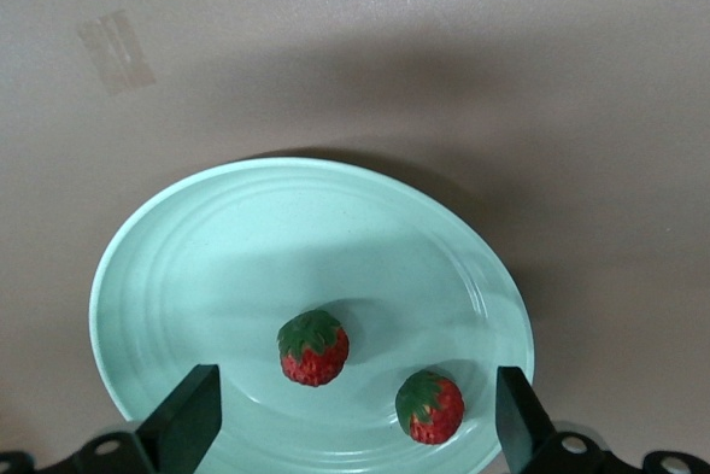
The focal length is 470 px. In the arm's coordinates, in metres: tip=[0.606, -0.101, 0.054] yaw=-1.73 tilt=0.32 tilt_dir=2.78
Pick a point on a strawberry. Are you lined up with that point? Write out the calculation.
Strawberry: at (315, 339)
Going straight down, the gripper lands at: (374, 286)
Offset right in the image ≈ -0.024 m
Offset up in the image ≈ -0.013 m
Image right, in the arm's axes = (cos(yaw), sin(yaw)) = (cos(-1.73), sin(-1.73)) = (-0.159, -0.987)
Image up, in the arm's axes = (-sin(yaw), cos(yaw)) = (0.987, -0.159)
Move = offset right × image right + offset up × image up = -0.024 × (-0.159, -0.987) + (-0.013) × (0.987, -0.159) = (-0.009, 0.026) m
Target = tip + move = (0.606, -0.101) + (-0.009, 0.026) = (0.597, -0.075) m
Length of the move = √((-0.009)² + 0.026²) = 0.028 m
Lined up (within 0.02 m)? 0.028 ≥ 0.02, so no
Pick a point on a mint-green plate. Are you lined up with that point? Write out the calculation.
Mint-green plate: at (253, 243)
Going straight down, the gripper lands at: (374, 286)
Offset right in the image ≈ -0.055 m
Offset up in the image ≈ 0.022 m
Image right, in the arm's axes = (cos(yaw), sin(yaw)) = (cos(-1.73), sin(-1.73)) = (-0.159, -0.987)
Image up, in the arm's axes = (-sin(yaw), cos(yaw)) = (0.987, -0.159)
Move = offset right × image right + offset up × image up = -0.055 × (-0.159, -0.987) + 0.022 × (0.987, -0.159) = (0.030, 0.051) m
Target = tip + move = (0.606, -0.101) + (0.030, 0.051) = (0.636, -0.050) m
Length of the move = √(0.030² + 0.051²) = 0.059 m
Lined up (within 0.02 m)? 0.059 ≥ 0.02, so no
